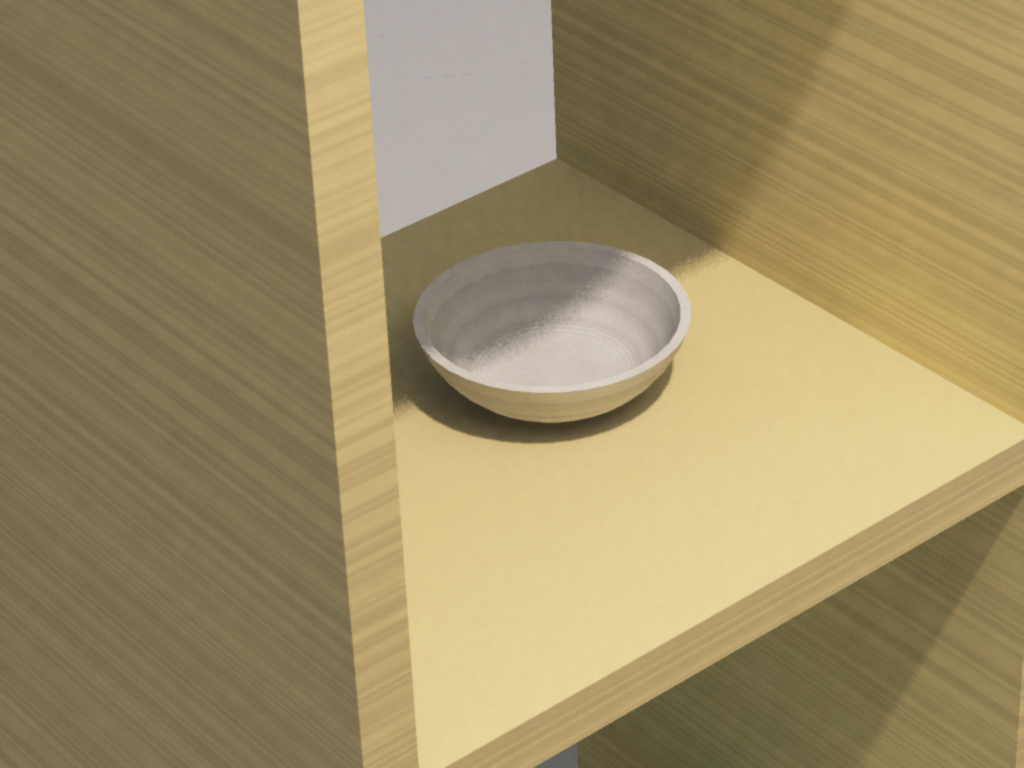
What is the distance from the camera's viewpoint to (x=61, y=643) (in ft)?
2.893

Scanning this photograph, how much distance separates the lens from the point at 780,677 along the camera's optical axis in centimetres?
104.3

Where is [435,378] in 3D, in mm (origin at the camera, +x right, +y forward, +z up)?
(-22, 923, 2)

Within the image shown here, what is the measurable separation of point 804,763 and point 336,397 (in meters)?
0.398

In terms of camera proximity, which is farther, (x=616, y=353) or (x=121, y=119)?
(x=616, y=353)

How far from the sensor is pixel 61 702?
89.9cm

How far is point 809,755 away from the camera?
104.7 cm

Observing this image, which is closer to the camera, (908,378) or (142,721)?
(142,721)

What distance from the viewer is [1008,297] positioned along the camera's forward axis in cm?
87.7

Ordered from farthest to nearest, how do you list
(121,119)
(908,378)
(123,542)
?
1. (908,378)
2. (123,542)
3. (121,119)

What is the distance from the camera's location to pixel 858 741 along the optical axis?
1.021 meters

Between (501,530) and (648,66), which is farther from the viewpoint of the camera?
(648,66)

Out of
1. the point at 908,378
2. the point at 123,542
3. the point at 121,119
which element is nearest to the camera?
the point at 121,119

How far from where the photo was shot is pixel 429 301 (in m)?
0.913

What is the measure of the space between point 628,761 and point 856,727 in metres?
0.145

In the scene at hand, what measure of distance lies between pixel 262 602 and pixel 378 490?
63mm

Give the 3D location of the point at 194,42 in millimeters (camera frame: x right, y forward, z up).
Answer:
(-69, 685, 74)

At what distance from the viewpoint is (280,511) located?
741 millimetres

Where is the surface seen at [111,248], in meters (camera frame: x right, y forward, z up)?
(-0.096, 0.757, 0.033)

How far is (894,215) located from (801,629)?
0.578ft

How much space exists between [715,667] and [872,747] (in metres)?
0.076

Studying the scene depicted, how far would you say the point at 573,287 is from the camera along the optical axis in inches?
36.85

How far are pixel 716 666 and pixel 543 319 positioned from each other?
0.618 feet
